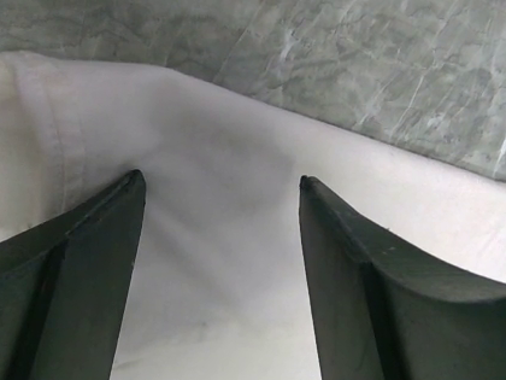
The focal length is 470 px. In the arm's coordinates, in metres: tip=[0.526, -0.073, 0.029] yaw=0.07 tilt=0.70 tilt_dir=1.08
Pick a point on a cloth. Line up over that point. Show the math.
Cloth: pixel (218, 329)
Spot straight below the gripper: (206, 172)
Error right in the image ~ 0.006 m
Error up in the image ~ -0.070 m
Image right, in the arm's axes = (cos(yaw), sin(yaw)) = (cos(0.07), sin(0.07)) = (0.998, 0.070)
Image up, in the arm's axes = (-sin(yaw), cos(yaw)) = (-0.070, 0.998)
Move = error right * image right + error up * image up = 0.006 * (0.998, 0.070) + (-0.070) * (-0.070, 0.998) = (0.011, -0.069) m
Goal = tip + move = (0.526, -0.073) + (0.011, -0.069) = (0.537, -0.142) m
Length of the move = sqrt(0.011**2 + (-0.069)**2) = 0.070 m
Already lined up (within 0.02 m)? 0.070 >= 0.02, so no
